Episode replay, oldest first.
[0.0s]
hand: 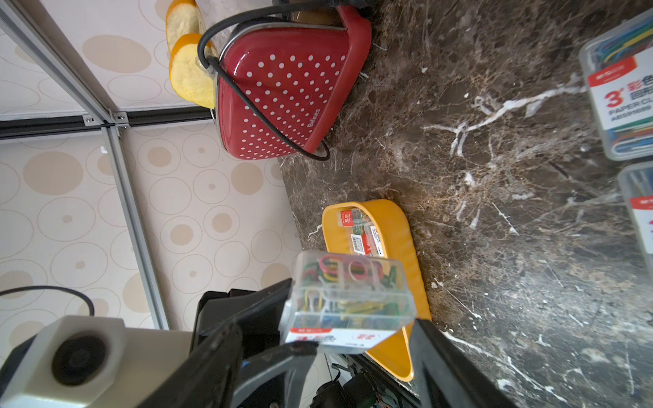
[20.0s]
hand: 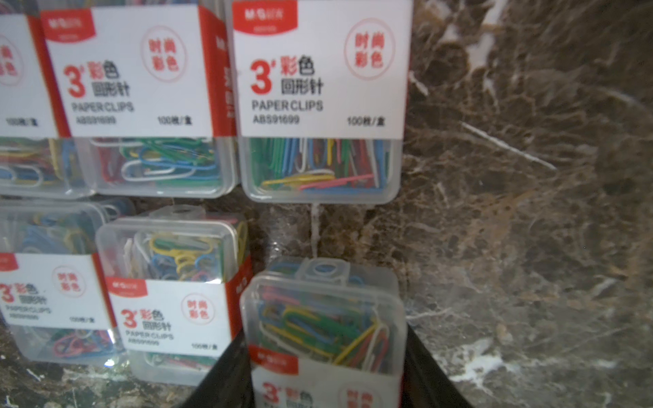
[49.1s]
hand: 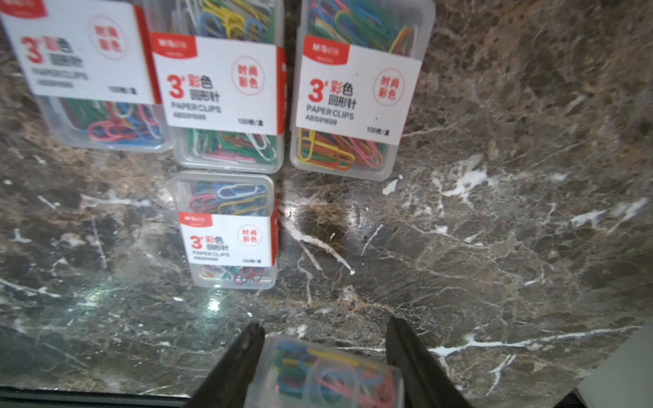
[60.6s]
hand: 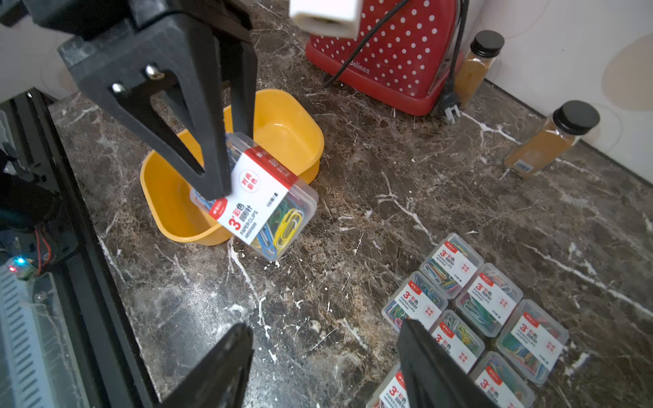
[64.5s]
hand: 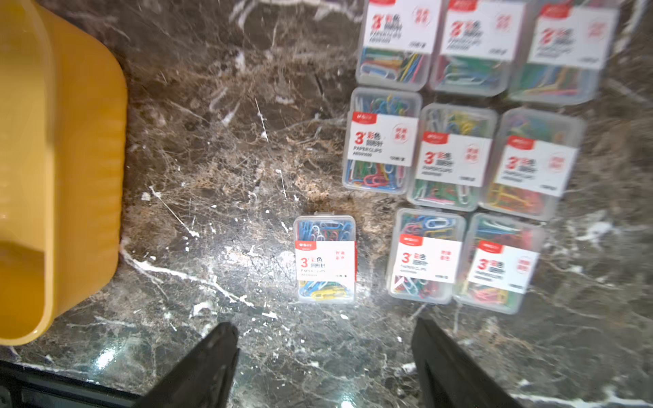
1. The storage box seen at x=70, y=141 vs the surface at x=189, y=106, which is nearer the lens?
The storage box seen at x=70, y=141 is closer.
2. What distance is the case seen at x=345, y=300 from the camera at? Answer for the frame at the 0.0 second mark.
It's 9.2 centimeters away.
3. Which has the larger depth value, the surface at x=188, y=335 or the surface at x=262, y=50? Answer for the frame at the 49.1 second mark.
The more distant is the surface at x=188, y=335.
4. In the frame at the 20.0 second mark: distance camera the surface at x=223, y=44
I'd estimate 7.0 centimeters.
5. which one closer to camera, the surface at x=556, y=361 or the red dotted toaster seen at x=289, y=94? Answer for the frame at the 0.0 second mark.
The surface at x=556, y=361, by the look of it.
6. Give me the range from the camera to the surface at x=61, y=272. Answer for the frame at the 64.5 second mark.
Estimated at 16.8 centimeters.
